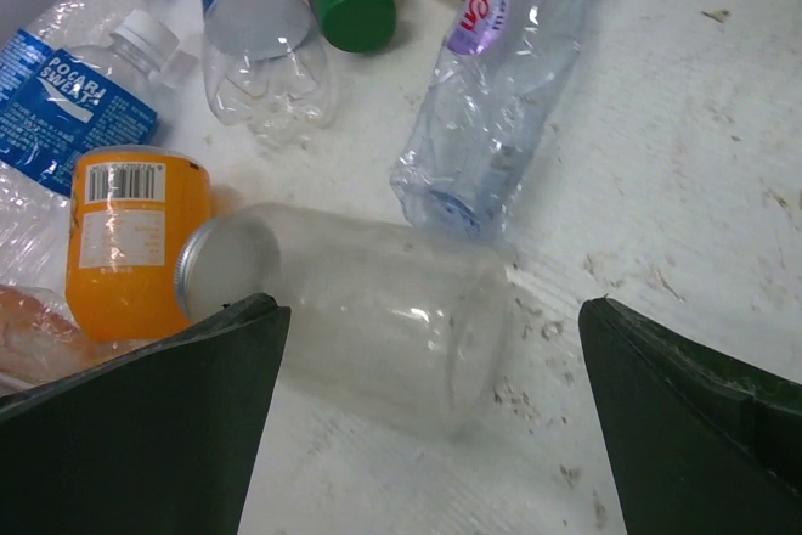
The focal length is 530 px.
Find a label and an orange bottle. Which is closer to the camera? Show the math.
Label: at (72, 114), depth ≈ 28.9 cm
Orange bottle: at (140, 193), depth ≈ 24.5 cm
Compare the depths: 24.5 < 28.9
Closer: orange bottle
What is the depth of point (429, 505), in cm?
21.5
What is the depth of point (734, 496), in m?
0.074
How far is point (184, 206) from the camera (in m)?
0.257
